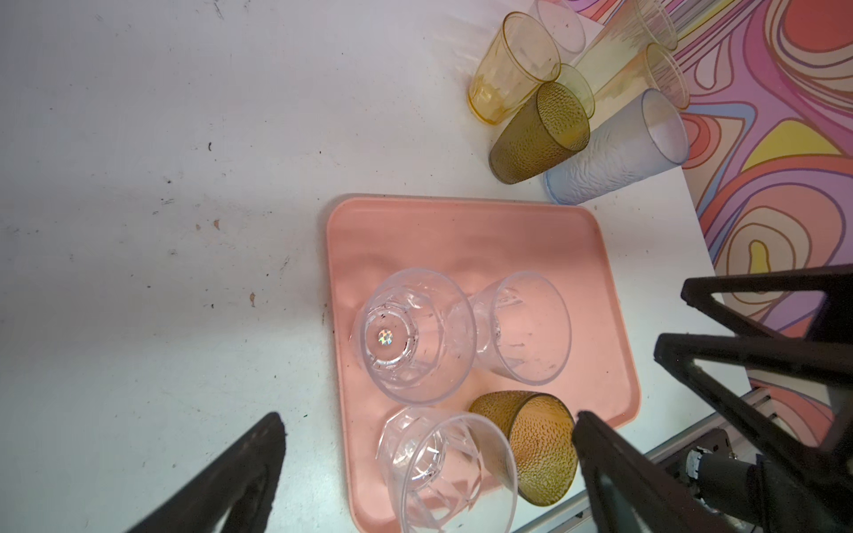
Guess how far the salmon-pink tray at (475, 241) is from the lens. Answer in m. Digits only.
0.342
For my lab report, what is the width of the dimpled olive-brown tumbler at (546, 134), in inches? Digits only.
2.7
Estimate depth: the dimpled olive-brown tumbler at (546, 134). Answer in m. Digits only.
0.303
